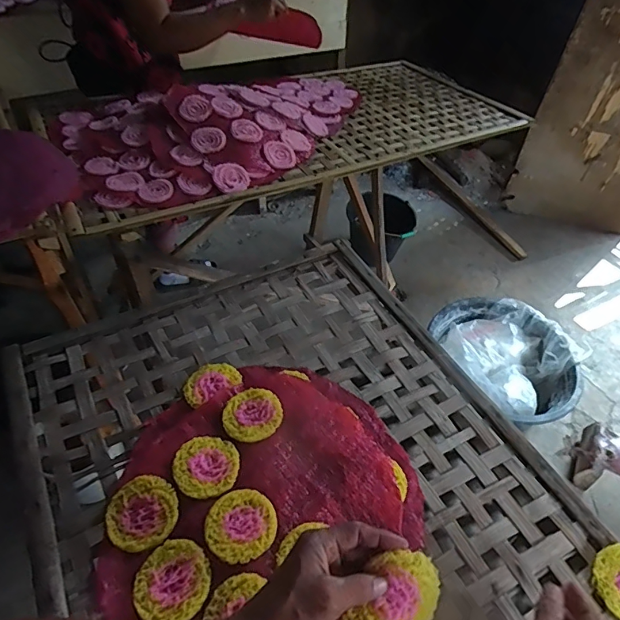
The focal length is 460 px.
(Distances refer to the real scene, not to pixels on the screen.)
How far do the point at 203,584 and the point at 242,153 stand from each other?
0.800 metres

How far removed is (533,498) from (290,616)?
35.7cm

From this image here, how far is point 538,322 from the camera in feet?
5.330

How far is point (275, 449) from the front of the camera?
1.955 ft

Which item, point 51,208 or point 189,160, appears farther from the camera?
point 189,160

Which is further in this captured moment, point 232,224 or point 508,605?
point 232,224

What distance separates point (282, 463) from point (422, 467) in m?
0.183

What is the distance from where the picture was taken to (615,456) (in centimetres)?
137.4

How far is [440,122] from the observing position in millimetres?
1192

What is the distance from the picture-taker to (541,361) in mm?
1577

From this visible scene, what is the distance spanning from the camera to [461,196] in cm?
237.4

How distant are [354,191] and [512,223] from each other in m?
1.088

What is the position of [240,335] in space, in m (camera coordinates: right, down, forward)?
(-0.109, 0.040, 0.730)

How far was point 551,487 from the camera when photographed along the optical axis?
0.574 meters

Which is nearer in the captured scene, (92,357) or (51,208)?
(92,357)

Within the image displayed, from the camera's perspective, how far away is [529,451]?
60.7 cm

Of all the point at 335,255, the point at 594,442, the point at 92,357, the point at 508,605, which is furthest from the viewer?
the point at 594,442

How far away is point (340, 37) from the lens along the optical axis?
74.71 inches

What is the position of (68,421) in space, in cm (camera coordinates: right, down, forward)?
(-32.6, 15.0, 63.3)

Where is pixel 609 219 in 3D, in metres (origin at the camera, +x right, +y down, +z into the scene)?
(1.492, -0.451, 2.211)

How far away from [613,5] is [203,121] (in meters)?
1.596

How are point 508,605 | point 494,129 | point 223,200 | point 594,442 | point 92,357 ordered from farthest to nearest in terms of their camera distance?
point 594,442 > point 494,129 > point 223,200 > point 92,357 > point 508,605

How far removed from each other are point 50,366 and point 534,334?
1.525 metres
